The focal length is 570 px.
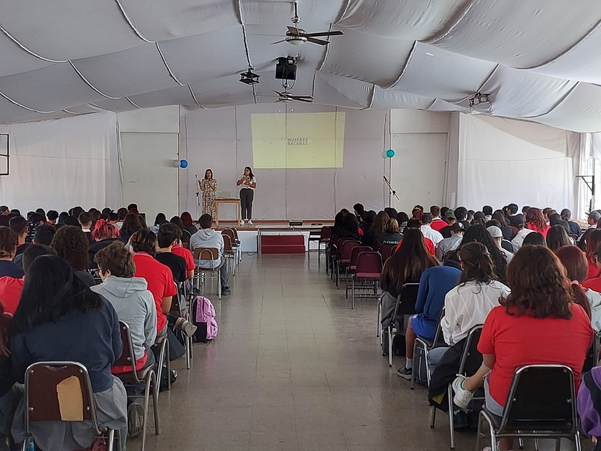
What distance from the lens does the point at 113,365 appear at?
3.08 metres

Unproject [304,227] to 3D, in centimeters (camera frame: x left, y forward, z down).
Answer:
(-9, 1512, 4)

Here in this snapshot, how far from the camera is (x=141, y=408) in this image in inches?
144

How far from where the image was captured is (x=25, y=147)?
39.0 ft

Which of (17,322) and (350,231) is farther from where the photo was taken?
(350,231)

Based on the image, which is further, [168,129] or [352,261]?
[168,129]

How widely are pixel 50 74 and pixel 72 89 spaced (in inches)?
24.3

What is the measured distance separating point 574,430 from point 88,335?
6.94 feet

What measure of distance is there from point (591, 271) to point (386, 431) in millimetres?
1846

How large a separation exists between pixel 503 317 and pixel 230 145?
1512 cm

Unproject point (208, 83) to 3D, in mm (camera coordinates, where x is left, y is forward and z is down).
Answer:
(1994, 12430, -3085)

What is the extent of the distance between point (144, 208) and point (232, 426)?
519 inches

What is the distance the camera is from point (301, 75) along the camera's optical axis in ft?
39.3

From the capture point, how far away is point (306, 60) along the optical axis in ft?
34.1

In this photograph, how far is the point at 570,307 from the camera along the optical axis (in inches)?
95.4

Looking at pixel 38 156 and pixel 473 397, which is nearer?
pixel 473 397

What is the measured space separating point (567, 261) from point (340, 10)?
431 cm

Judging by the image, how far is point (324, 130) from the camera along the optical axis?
55.3 feet

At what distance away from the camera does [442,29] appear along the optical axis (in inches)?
235

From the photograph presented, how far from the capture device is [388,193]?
16.9 meters

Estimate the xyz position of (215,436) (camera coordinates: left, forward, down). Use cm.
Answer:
(50, 336, 124)

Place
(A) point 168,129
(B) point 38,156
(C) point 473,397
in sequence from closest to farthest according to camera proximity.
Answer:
(C) point 473,397 < (B) point 38,156 < (A) point 168,129

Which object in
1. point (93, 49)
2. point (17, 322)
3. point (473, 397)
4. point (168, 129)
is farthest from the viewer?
point (168, 129)
